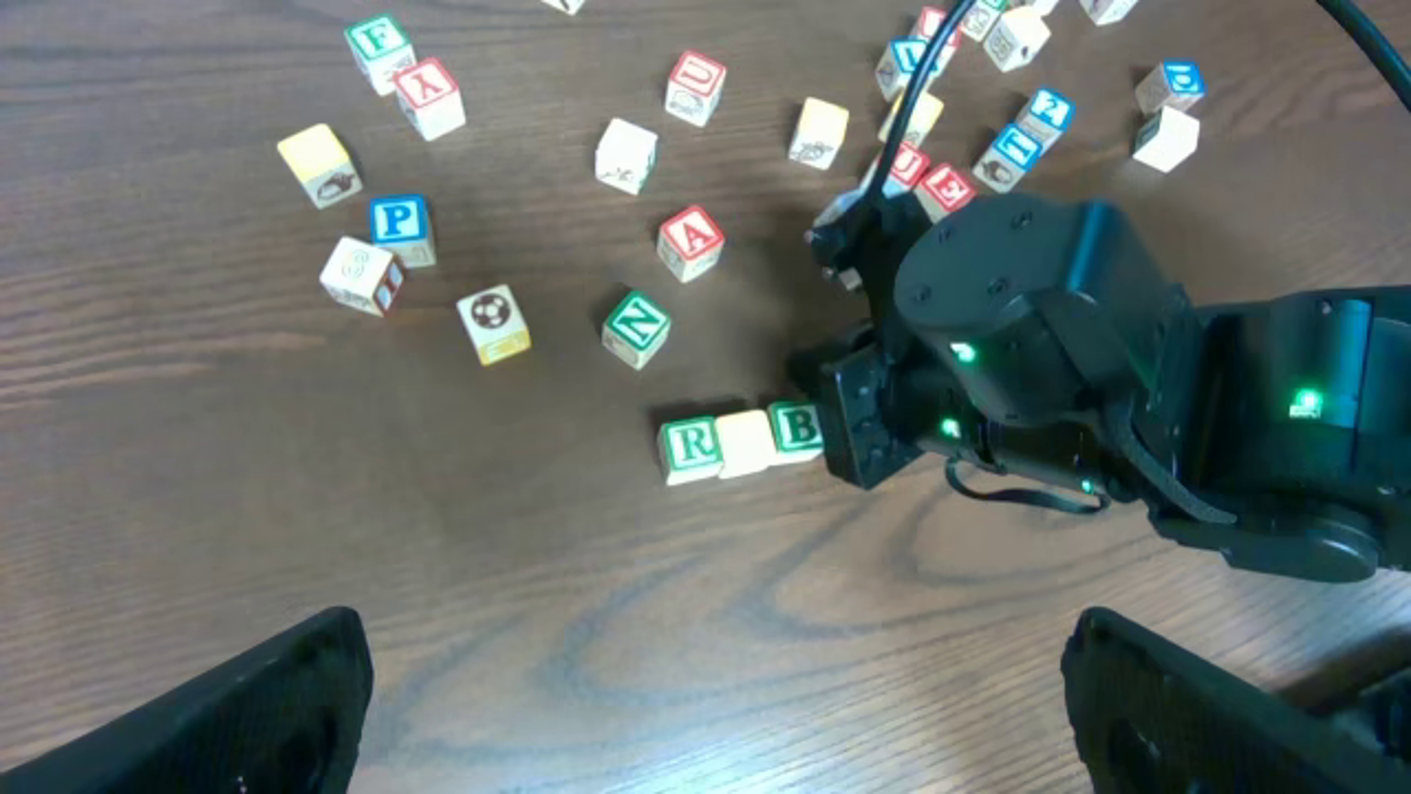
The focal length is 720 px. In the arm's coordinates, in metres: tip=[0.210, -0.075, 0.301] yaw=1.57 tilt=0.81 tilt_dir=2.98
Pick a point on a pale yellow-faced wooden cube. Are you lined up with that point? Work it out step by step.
Pale yellow-faced wooden cube: pixel (741, 428)
Going straight down, the gripper lands at: (608, 651)
Offset right in the image ≈ 0.066 m
Offset up in the image ≈ 0.119 m
Image right, in the arm's axes = (cos(yaw), sin(yaw)) = (cos(1.57), sin(1.57)) = (0.001, 1.000)
Image up, in the arm's axes = (-sin(yaw), cos(yaw)) = (-1.000, 0.001)
Move = offset right × image right + offset up × image up = 0.066 × (0.001, 1.000) + 0.119 × (-1.000, 0.001) = (-0.119, 0.066) m
Goal = tip + move = (0.210, -0.075) + (-0.119, 0.066) = (0.091, -0.009) m
Distance to move = √((-0.119)² + 0.066²) = 0.136 m
Lined up (within 0.02 m)? 0.136 ≥ 0.02, so no
